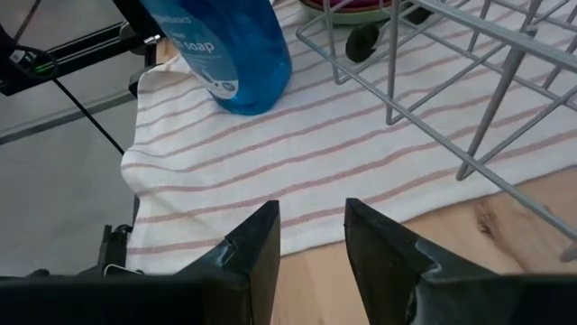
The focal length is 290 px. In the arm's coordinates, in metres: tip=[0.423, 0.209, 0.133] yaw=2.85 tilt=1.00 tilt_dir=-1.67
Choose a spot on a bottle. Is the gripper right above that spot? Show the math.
Bottle: at (225, 32)
Where the gripper would land: (354, 284)
Gap right in the picture ≈ -0.079 m
Gap up in the picture ≈ 0.196 m
Picture right, in the arm's axes = (cos(yaw), sin(yaw)) = (cos(2.85), sin(2.85)) = (-0.958, 0.287)
Picture up, in the arm's axes = (-sin(yaw), cos(yaw)) = (-0.287, -0.958)
Move = gap right * picture right + gap up * picture up = -0.079 * (-0.958, 0.287) + 0.196 * (-0.287, -0.958) = (0.019, -0.210) m
Target = tip + move = (0.423, 0.209) + (0.019, -0.210) = (0.442, -0.001) m
Length of the move = sqrt(0.019^2 + (-0.210)^2) = 0.211 m
Lined up (within 0.02 m)? 0.211 >= 0.02, so no
